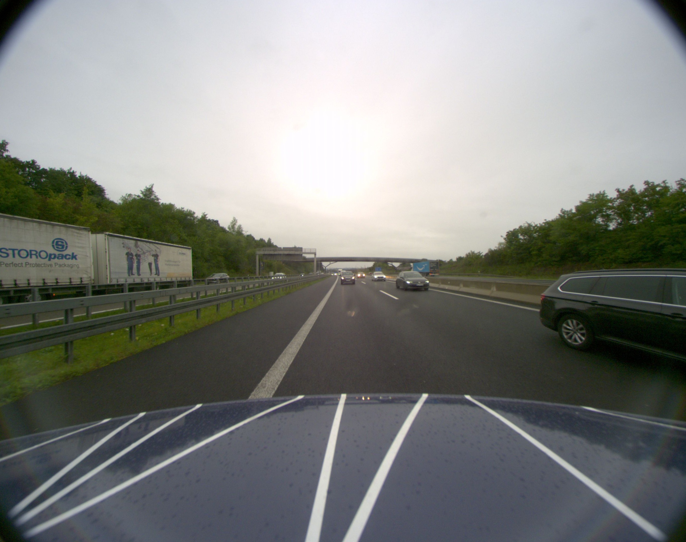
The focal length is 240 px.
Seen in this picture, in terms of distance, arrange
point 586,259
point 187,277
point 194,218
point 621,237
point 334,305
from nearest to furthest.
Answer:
point 334,305, point 187,277, point 621,237, point 586,259, point 194,218

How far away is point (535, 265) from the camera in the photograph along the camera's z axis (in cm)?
4035

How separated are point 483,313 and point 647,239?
106ft

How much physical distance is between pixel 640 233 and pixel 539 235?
14966mm

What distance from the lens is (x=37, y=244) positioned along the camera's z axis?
435 inches

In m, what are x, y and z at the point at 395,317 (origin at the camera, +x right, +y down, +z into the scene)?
(1.79, 1.55, 8.46)

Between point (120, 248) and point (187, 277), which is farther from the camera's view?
point (187, 277)

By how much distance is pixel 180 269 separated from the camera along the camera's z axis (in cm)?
2070

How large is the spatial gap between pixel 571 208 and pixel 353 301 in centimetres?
3944

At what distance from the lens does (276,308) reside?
11.6 m

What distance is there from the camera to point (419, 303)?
38.7 feet

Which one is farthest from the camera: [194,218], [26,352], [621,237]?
[194,218]

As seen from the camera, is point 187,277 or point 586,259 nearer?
point 187,277

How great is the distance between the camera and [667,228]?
80.6ft

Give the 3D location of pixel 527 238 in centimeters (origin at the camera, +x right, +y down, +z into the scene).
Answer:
(3328, -633, 4380)

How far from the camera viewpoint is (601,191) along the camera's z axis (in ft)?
105

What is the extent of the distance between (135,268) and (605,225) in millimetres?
49434

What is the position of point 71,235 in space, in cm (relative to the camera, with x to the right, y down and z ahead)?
(-1409, -197, 1242)

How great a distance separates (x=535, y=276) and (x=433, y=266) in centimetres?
2490

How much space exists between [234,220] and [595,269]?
80464 millimetres

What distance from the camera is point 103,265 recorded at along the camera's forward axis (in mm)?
14402

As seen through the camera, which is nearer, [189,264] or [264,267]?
[189,264]

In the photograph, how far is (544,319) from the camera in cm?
508
